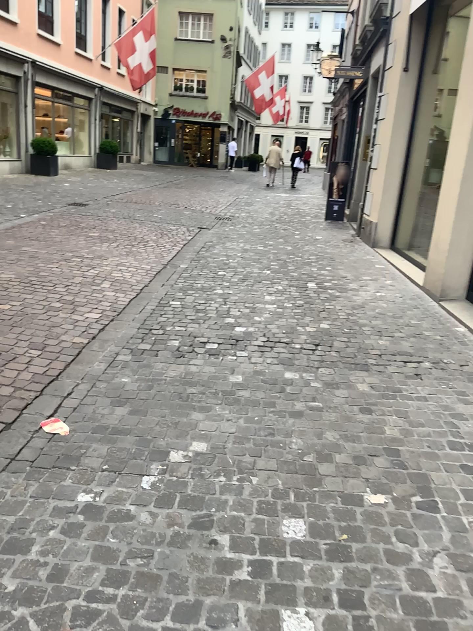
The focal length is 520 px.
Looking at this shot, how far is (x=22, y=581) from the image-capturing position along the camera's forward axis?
167 cm

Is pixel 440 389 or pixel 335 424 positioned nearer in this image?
pixel 335 424

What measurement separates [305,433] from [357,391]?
0.64 metres

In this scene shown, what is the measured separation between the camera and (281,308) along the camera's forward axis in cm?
475

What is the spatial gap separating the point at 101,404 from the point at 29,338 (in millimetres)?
1113

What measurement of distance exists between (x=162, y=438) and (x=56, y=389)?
2.69 feet

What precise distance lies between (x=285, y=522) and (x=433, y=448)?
0.98m

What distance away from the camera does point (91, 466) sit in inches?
90.4

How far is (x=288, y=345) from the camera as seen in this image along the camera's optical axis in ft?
12.7

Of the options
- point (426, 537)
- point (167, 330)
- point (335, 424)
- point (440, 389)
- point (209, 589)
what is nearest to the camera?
point (209, 589)

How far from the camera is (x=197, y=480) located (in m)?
2.24

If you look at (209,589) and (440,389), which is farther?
(440,389)

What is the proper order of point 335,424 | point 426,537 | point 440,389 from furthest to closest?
point 440,389
point 335,424
point 426,537

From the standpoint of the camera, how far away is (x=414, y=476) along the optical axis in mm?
2354

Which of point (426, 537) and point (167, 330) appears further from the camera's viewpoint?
point (167, 330)

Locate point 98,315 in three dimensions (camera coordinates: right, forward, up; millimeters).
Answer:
(-1100, 4211, -56)

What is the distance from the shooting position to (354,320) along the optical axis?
179 inches

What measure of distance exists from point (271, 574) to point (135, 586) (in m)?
0.44

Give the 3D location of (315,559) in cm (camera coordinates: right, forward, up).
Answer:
(28, 183, -87)

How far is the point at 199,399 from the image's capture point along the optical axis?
118 inches

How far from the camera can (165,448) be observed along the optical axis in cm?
247

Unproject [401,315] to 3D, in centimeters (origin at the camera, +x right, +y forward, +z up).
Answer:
(153, 483, -6)

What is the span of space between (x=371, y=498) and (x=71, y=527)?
3.92 ft
